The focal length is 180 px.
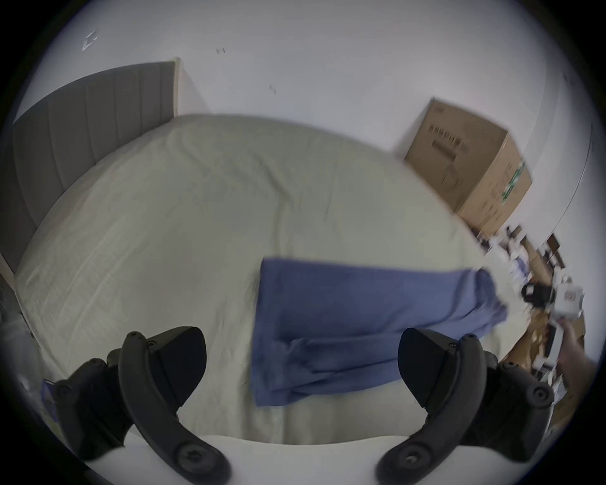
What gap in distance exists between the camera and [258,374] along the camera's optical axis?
0.150m

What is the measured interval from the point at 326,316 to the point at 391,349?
0.104m

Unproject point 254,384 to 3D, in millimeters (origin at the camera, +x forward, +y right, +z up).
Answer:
(141, -50, -143)

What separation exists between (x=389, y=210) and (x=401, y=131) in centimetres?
86.7

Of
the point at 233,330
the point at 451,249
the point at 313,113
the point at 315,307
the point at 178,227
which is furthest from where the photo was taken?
the point at 313,113

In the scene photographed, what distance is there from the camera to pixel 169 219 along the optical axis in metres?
0.246

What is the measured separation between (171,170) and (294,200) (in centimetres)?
31.4

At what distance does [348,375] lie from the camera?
16.5 cm

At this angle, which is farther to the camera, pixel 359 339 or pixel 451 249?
pixel 451 249

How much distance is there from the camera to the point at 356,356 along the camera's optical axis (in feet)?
0.595

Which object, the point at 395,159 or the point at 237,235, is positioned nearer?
the point at 237,235

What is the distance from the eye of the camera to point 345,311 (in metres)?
0.222

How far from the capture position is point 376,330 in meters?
0.212

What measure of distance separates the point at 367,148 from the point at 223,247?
0.903m

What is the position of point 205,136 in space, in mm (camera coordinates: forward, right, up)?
(499, -346, 377)

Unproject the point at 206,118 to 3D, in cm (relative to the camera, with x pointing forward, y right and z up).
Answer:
(69.7, -50.8, 65.3)

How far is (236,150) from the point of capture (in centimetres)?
45.0

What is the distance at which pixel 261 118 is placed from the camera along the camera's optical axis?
2.635ft

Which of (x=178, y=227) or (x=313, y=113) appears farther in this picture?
(x=313, y=113)

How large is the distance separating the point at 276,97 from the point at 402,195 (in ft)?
2.724

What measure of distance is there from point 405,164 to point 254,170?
0.976 m

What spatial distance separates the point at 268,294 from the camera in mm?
213

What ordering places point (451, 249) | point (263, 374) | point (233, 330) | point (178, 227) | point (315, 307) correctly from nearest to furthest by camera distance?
point (263, 374)
point (233, 330)
point (315, 307)
point (178, 227)
point (451, 249)
